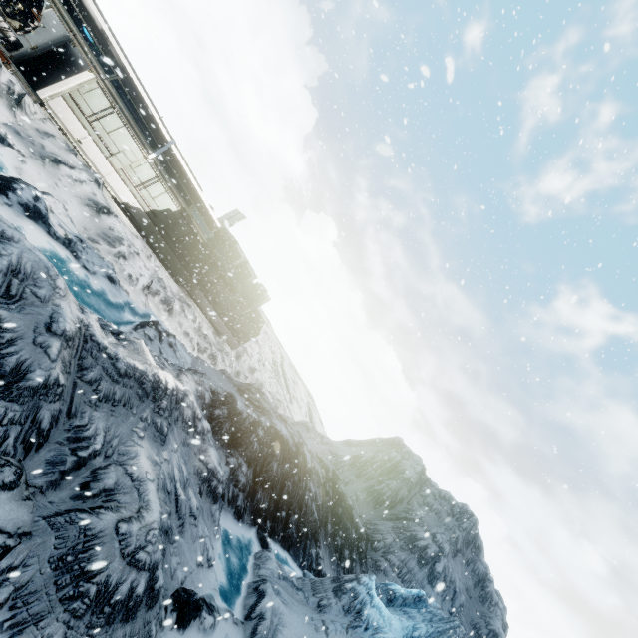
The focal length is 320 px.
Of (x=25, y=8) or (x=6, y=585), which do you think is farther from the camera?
(x=25, y=8)

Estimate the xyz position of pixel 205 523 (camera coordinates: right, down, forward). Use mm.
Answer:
(-3123, 5654, 8805)

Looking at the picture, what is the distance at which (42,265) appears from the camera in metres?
6.09

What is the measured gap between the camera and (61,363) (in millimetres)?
5598

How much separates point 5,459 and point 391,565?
85.3ft

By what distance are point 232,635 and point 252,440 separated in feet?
21.8

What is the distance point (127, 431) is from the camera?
263 inches

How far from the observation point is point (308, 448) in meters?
21.4

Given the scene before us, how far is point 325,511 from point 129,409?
17.3 metres

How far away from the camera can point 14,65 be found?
1406cm

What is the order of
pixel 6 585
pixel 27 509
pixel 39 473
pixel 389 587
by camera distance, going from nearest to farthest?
1. pixel 6 585
2. pixel 27 509
3. pixel 39 473
4. pixel 389 587

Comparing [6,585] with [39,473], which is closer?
[6,585]

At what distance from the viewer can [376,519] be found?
1094 inches

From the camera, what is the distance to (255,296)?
88.0 ft

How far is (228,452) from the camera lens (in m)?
12.6

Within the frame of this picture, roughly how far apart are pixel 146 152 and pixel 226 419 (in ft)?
50.7

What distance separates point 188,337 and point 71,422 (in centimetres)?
1352

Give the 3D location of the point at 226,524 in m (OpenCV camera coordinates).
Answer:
(-3.08, 6.87, 10.65)

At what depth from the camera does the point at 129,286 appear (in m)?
14.6

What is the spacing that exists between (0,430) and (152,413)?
3.19 metres

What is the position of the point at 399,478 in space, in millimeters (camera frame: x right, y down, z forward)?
(7818, 15588, 31078)

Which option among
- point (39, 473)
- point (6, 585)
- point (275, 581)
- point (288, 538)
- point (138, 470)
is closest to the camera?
point (6, 585)

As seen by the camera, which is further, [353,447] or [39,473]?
[353,447]
